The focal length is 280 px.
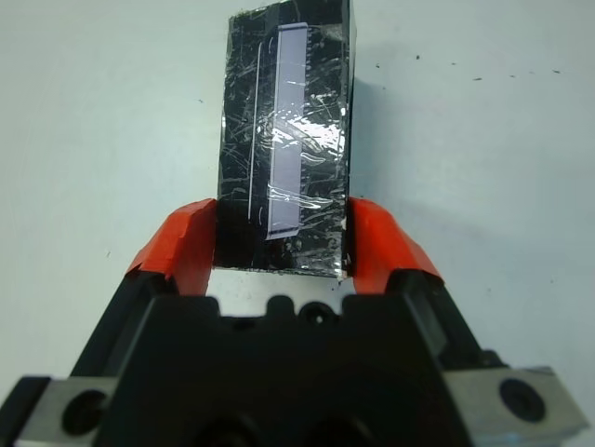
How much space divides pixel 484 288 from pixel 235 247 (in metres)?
0.102

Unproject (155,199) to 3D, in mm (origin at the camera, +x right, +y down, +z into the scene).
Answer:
(-64, -18, 145)

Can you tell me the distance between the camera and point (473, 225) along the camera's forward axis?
0.382ft

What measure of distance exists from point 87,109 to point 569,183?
242 mm

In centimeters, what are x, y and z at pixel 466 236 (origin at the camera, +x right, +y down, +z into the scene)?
(7.8, 0.1, 11.6)

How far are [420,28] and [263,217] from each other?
0.400 feet

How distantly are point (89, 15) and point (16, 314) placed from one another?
185mm

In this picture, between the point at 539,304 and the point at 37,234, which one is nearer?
the point at 539,304

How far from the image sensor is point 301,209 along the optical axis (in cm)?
10.8

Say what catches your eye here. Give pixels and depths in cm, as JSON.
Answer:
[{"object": "lid", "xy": [284, 130], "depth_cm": 11.3}]

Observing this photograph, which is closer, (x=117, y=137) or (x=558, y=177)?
(x=558, y=177)

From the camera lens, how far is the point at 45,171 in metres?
0.160

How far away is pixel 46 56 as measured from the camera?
0.174 m

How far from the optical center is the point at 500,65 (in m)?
0.125

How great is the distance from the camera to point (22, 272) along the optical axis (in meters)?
0.152

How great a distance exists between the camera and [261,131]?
4.54 inches

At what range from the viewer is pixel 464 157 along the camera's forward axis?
0.398ft
